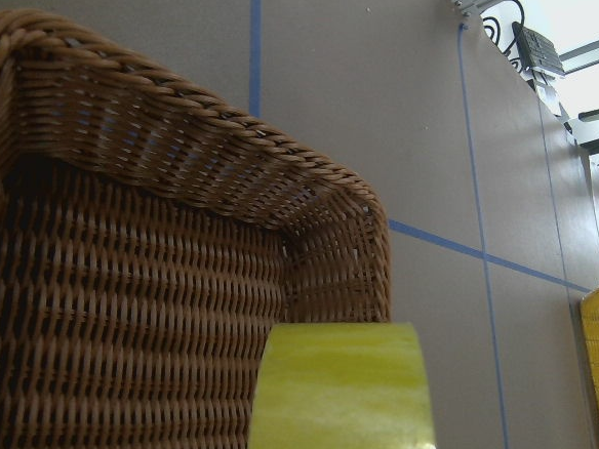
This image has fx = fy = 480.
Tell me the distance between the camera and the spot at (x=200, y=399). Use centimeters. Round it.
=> 26 centimeters from the camera.
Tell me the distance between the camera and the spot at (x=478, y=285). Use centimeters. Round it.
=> 59 centimeters from the camera.
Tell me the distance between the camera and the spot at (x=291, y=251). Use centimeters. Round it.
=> 33 centimeters from the camera.
